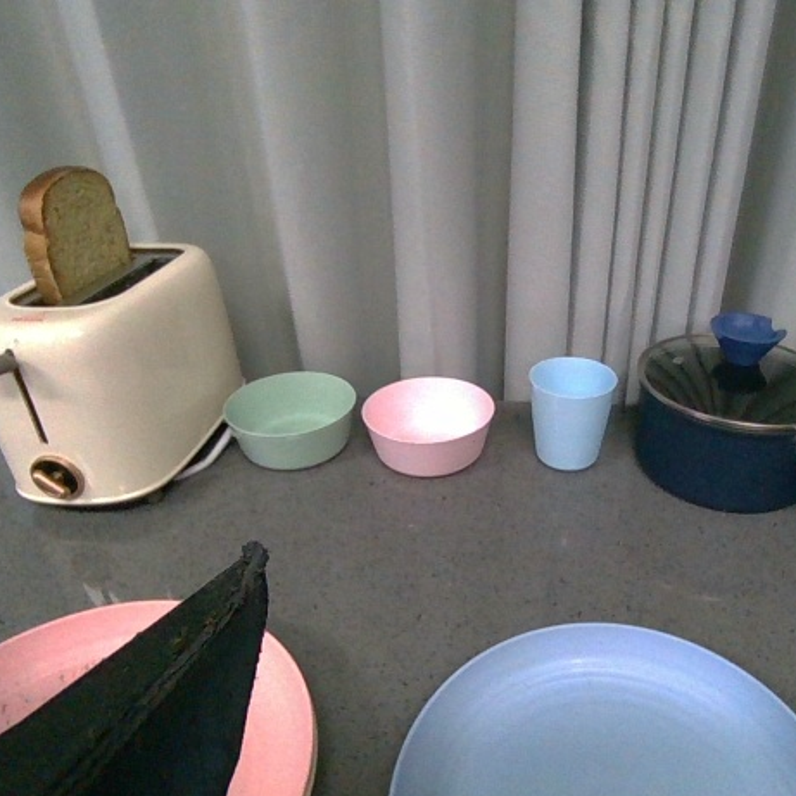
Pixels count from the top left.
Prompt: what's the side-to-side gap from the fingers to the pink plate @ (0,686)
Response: I'd say 27.9 centimetres to the left.

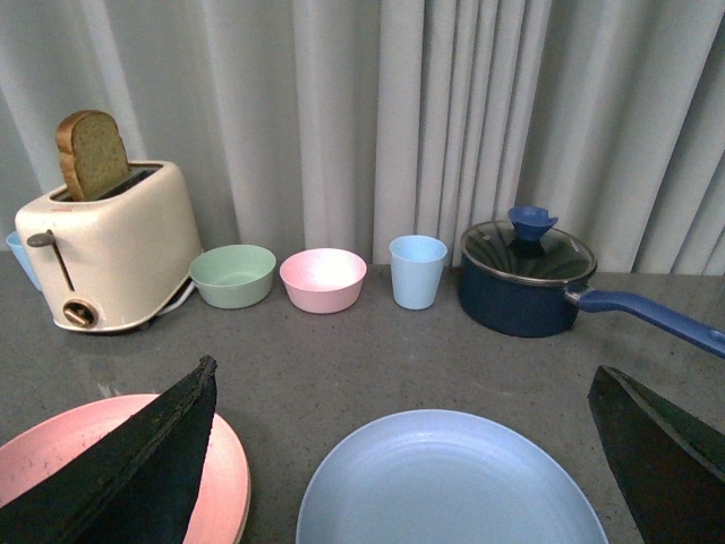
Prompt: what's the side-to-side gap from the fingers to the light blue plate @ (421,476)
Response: I'd say 4.2 centimetres to the right.

